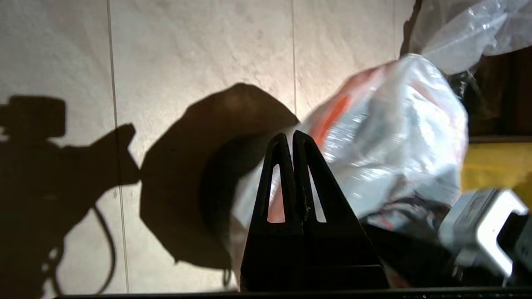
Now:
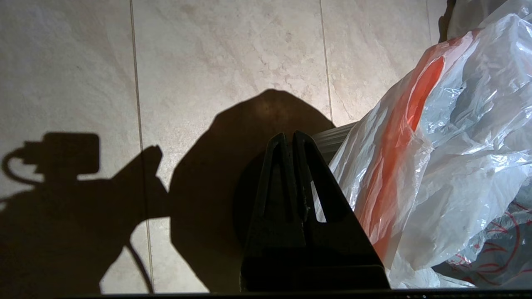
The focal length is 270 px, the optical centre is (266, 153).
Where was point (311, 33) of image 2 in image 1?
[282, 32]
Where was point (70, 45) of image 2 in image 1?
[48, 34]
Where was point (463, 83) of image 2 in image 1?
[369, 111]
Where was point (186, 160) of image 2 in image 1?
[157, 147]
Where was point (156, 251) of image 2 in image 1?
[129, 227]
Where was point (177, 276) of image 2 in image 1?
[147, 248]
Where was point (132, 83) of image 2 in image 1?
[108, 74]
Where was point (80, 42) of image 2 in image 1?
[58, 33]
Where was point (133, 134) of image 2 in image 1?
[109, 121]
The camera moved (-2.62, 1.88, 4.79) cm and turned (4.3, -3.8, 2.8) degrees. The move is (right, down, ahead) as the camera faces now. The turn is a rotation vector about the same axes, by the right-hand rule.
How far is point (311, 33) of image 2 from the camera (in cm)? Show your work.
Match in image 1: (282, 32)
Lens distortion: small
Without the rotation = (282, 32) rotated by (-4.3, 3.8, -2.8) degrees = (294, 54)
Parallax in y = 54 - 33 = 21 px
Pixels from centre = 54 - 153 = -99 px
Depth = (focal length * move down - pixels from centre * move ahead) / parallax = (270 * 1.88 - (-99) * 4.79) / 21 = (507.6 - (-474.21)) / 21 = 981.81 / 21 = 46.8 cm
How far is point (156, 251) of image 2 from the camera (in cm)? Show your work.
Match in image 1: (129, 227)
Lens distortion: small
Without the rotation = (129, 227) rotated by (-4.3, 3.8, -2.8) degrees = (152, 253)
Parallax in x = 152 - 156 = -4 px, too small to triangulate
Depth by eye ≈ 34.0 cm
